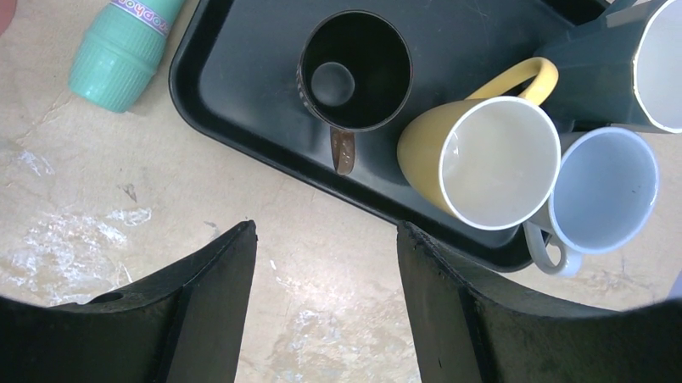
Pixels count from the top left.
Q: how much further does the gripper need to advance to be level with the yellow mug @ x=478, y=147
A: 13.6 cm in the pointing direction.
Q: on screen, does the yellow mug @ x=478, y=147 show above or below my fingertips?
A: In the picture, the yellow mug @ x=478, y=147 is above the fingertips.
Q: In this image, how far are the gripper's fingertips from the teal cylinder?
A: Something like 18.4 cm.
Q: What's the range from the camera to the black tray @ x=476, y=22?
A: It's roughly 30.5 cm from the lens.
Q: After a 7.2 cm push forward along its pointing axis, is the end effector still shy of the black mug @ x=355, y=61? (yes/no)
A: yes
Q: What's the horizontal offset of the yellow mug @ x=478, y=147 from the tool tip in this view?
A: 12.0 cm right, approximately.
